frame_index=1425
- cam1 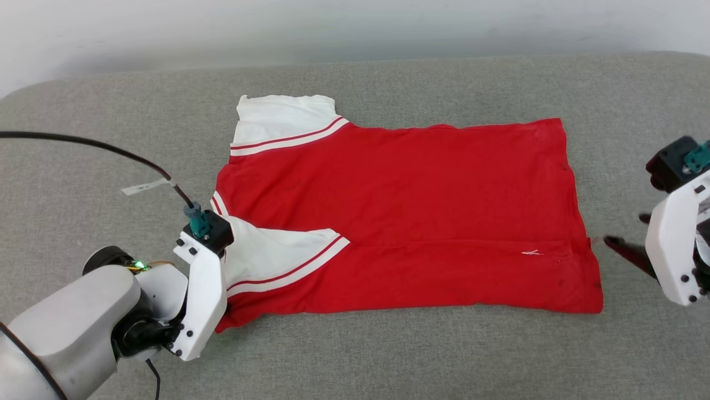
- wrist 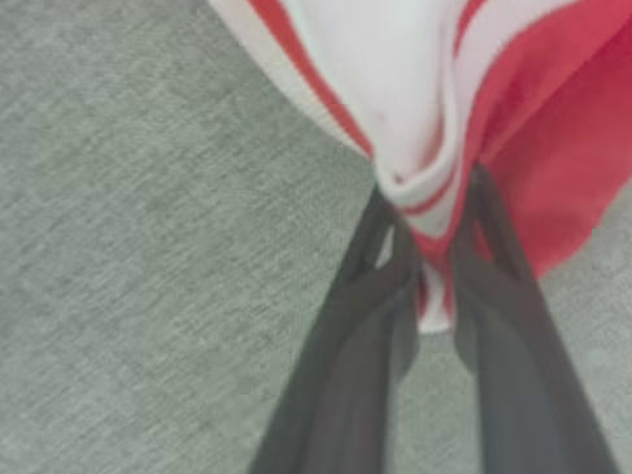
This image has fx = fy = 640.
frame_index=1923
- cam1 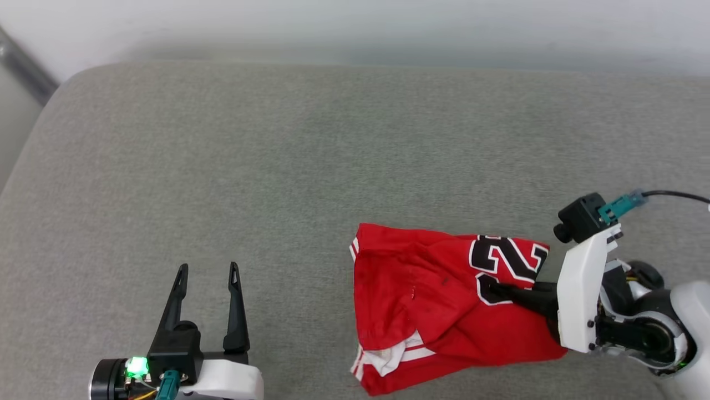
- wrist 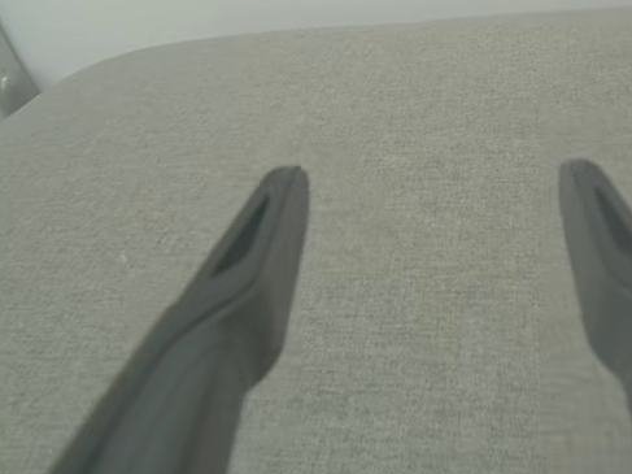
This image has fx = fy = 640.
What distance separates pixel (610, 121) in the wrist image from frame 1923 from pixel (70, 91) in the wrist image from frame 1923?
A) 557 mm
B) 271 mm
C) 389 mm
C
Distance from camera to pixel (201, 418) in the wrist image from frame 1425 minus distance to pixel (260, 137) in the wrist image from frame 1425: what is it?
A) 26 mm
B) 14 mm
A
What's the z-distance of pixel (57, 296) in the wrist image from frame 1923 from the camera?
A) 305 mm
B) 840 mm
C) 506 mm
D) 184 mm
A
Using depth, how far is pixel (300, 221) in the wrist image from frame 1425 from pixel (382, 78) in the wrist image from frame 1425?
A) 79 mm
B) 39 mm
B
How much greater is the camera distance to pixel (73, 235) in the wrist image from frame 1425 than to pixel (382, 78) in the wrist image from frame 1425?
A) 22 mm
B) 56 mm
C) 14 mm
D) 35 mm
D
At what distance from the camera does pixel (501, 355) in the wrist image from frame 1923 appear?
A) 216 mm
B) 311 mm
A
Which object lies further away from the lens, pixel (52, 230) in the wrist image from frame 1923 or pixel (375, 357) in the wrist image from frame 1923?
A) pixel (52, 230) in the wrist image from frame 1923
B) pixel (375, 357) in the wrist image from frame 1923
A
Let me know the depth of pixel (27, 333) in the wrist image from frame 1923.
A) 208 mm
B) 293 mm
B
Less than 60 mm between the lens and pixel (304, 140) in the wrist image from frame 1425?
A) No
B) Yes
A
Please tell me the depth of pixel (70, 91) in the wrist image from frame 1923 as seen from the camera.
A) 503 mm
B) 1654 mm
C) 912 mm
A
